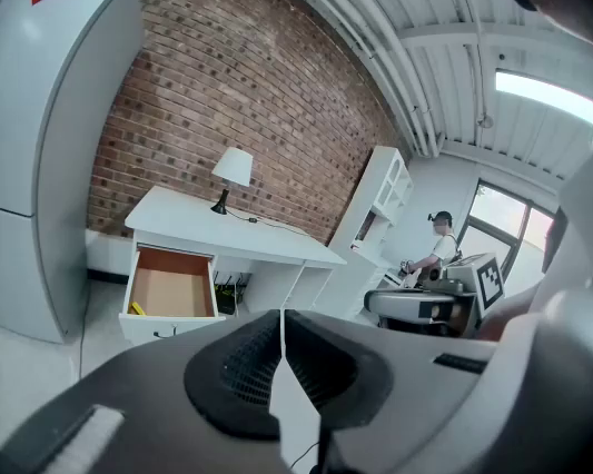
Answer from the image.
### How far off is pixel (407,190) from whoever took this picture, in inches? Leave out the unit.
87.6

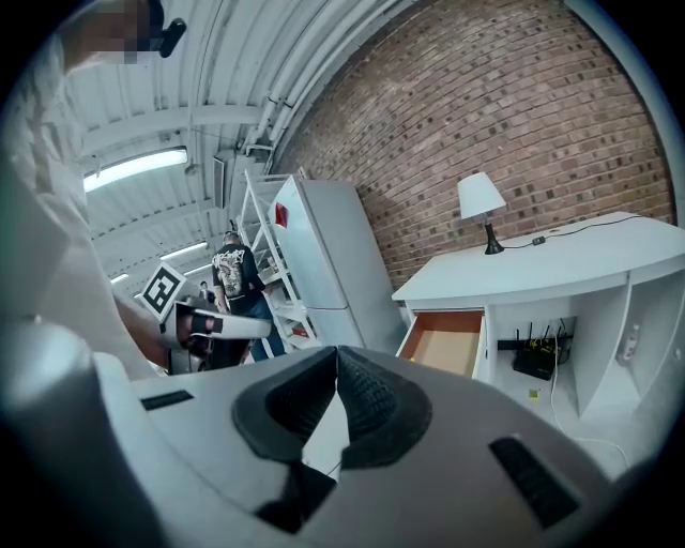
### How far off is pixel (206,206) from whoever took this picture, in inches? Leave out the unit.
93.5

